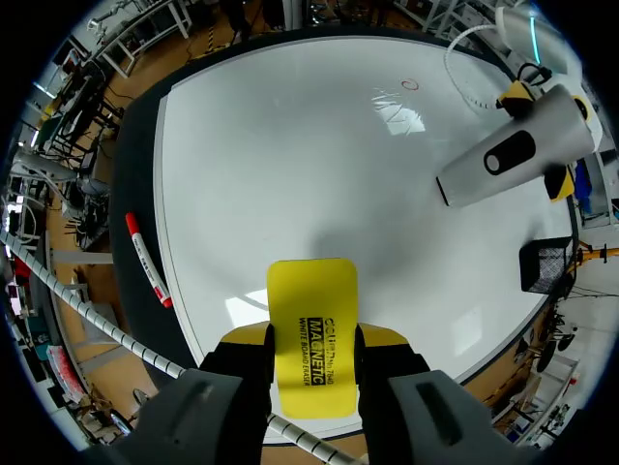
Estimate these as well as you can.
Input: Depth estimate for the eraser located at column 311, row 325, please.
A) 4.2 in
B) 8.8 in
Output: A) 4.2 in
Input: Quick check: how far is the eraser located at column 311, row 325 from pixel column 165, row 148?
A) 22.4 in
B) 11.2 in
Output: B) 11.2 in
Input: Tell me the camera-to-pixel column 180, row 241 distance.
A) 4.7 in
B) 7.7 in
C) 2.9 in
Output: B) 7.7 in
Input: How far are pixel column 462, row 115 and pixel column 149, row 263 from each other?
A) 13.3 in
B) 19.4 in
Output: B) 19.4 in
